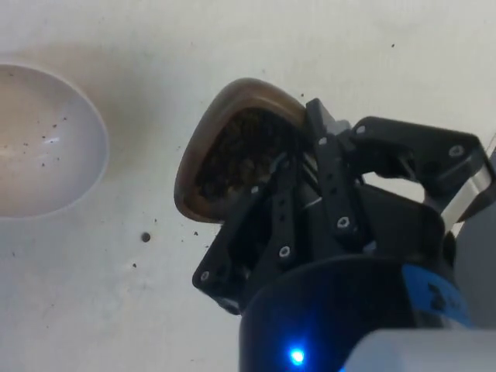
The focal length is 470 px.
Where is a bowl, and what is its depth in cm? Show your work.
Pixel: (54, 137)
Edge pixels: (54, 74), (54, 211)
Apparent span = 211 - 74 = 137 px
Real span ~ 10.0 cm
Depth = focal length * real span / apparent span = 470 * 10.0 / 137 = 34.3 cm
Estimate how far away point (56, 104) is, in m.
0.358
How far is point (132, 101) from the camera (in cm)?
37.9
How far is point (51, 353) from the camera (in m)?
0.514
